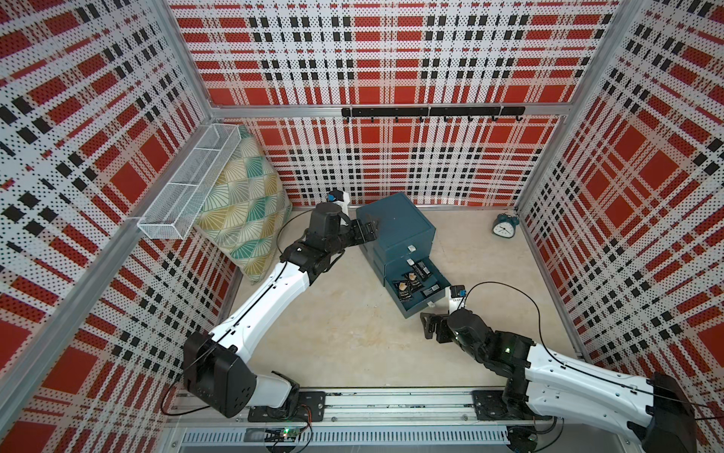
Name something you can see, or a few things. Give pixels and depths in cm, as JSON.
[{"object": "black hook rail", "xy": [470, 112], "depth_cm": 90.3}]
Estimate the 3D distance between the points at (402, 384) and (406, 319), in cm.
19.5
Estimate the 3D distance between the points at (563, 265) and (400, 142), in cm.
75.1
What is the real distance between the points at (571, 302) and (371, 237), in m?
0.774
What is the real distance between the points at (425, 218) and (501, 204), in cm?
55.5
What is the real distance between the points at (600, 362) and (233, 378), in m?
1.007
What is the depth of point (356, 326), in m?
0.898
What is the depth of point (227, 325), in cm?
43.8
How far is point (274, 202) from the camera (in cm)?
99.7
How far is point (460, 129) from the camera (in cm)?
100.3
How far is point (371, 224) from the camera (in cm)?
68.5
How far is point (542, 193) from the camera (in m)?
1.127
